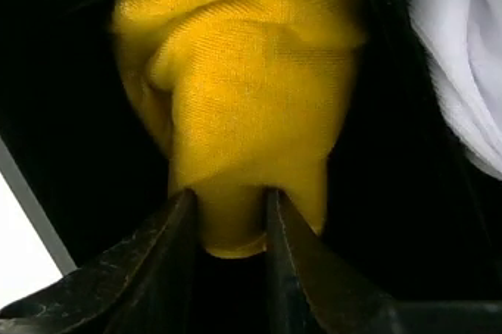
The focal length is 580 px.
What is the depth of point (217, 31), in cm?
12.7
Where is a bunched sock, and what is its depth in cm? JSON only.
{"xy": [248, 77], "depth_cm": 12.9}
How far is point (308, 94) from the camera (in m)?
0.132
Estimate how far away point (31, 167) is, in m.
0.121
